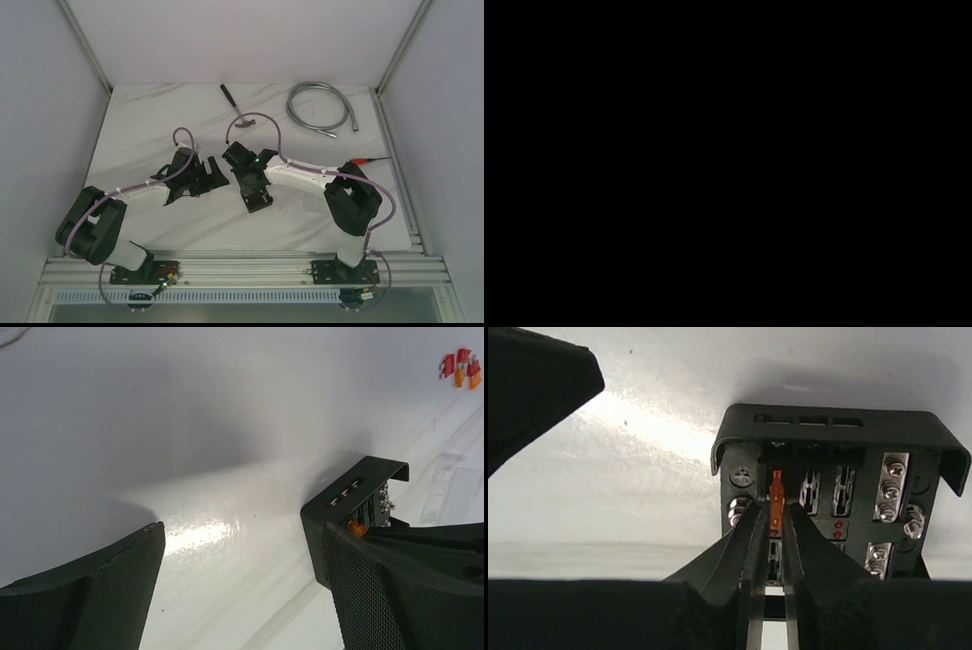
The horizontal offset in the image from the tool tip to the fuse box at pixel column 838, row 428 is 1.0 inches to the right.
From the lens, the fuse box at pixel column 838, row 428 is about 5.9 inches away.
